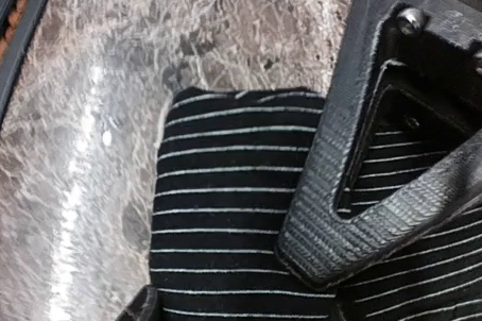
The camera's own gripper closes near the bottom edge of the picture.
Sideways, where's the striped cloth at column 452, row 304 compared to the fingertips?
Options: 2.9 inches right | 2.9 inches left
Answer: 2.9 inches right
